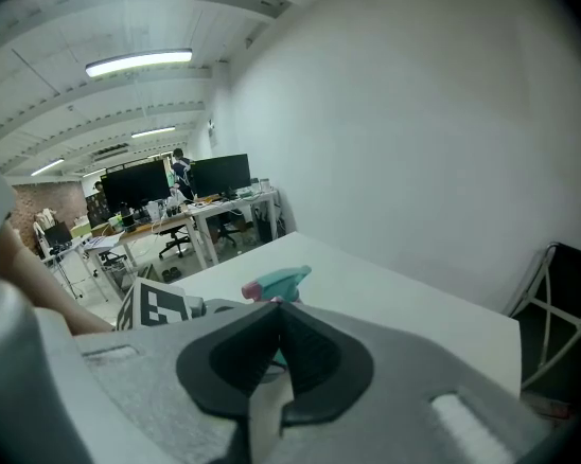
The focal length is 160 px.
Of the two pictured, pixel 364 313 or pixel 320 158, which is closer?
pixel 364 313

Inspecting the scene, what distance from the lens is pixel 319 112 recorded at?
1.060 metres

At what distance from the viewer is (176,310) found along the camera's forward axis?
14.2cm

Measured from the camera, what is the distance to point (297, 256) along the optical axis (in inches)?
22.34

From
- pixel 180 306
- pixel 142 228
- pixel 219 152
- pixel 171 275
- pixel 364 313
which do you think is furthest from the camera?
pixel 219 152

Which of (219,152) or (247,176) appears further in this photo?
(219,152)

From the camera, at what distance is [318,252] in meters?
0.582

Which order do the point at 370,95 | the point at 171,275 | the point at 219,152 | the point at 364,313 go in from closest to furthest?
the point at 364,313 → the point at 370,95 → the point at 171,275 → the point at 219,152

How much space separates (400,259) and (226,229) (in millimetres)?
2122

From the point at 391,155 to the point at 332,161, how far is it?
1.509ft

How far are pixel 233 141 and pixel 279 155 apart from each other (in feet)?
3.662

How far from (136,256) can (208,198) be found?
6.256 feet

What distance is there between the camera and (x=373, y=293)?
38.0 centimetres

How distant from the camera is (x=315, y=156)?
1271mm

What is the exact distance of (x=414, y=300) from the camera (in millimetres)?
335

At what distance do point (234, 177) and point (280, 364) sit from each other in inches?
64.30

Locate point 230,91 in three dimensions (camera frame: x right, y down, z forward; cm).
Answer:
(-87.8, -210.4, 178.7)

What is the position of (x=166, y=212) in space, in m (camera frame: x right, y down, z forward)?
(-1.003, -0.146, 1.085)

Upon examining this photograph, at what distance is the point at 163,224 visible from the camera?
3.493 ft

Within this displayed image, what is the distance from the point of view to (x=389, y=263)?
44.10 inches

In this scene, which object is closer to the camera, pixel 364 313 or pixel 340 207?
pixel 364 313

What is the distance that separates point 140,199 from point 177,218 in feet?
1.410

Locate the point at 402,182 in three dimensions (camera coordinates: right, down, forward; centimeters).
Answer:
(69.3, -29.1, 85.3)
